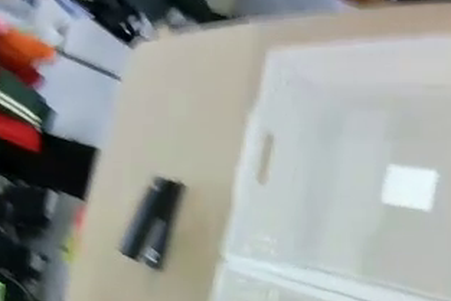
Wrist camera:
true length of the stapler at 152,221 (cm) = 11.1
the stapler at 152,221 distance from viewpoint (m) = 0.667
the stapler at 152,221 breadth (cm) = 5.3
